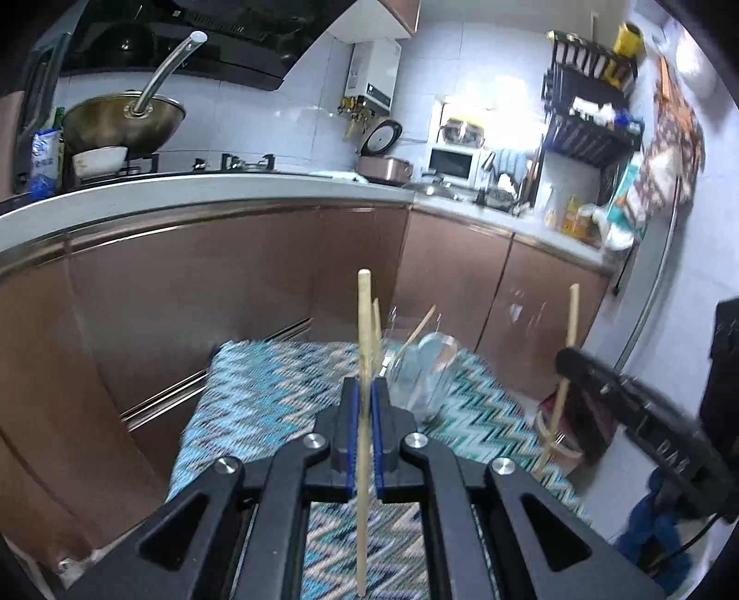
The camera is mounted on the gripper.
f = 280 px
### Depth of the holder located at (423, 374) from the viewer, in m? Just the number.
0.410

### What distance separates pixel (378, 264) from the camera, in m? Just the number.
1.072

### Can you measure the holder located at (423, 374) to pixel (480, 393), in m? Just the number.
0.206

### Can you tell how far pixel (436, 134) is from the camera, in m? Just the number.
1.471

### Kindly provide the distance between pixel (470, 224) and pixel (378, 264). (in m) Just the number.
0.410

### From where the camera stands, is pixel (480, 393) or pixel (160, 213) closer?
pixel (160, 213)

